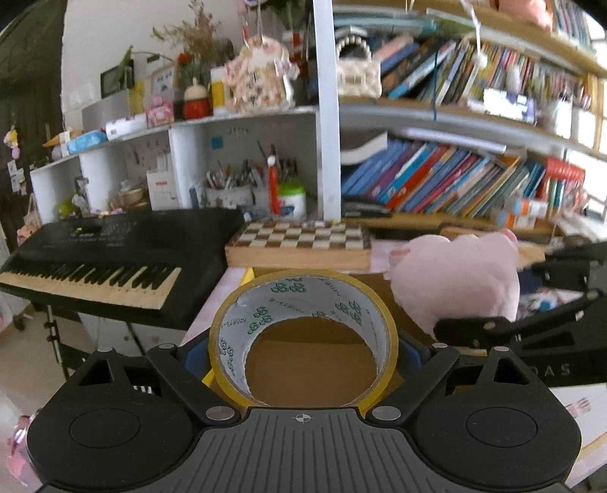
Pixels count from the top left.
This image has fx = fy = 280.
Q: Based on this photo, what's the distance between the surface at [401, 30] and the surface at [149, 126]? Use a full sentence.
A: Measured in 3D, the distance from the surface at [401, 30] to the surface at [149, 126] is 68.8cm.
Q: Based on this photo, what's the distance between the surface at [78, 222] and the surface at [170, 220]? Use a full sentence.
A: Measured in 3D, the distance from the surface at [78, 222] to the surface at [170, 220] is 43.6cm.
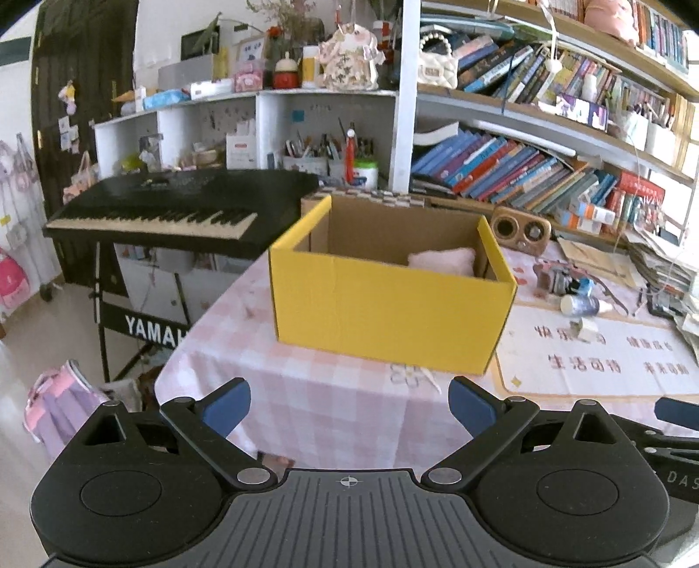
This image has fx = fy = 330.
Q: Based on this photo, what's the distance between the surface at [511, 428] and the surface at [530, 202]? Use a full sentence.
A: Measured in 3D, the distance from the surface at [511, 428] to the surface at [530, 202] is 90.0cm.
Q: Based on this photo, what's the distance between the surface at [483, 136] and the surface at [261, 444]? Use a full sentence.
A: Measured in 3D, the distance from the surface at [483, 136] to the surface at [261, 444] is 85.2cm.
